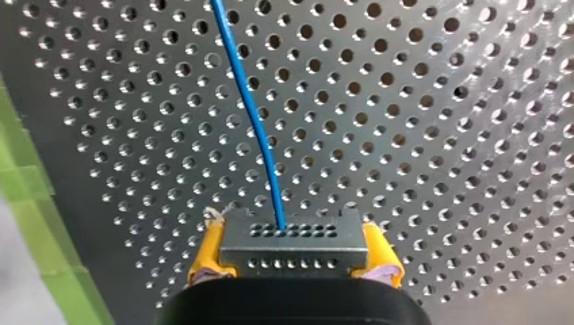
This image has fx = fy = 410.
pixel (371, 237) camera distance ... 135 millimeters.
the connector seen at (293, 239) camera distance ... 125 millimeters.
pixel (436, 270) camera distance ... 295 millimeters.
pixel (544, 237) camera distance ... 277 millimeters.
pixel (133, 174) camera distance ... 291 millimeters.
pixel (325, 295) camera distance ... 92 millimeters.
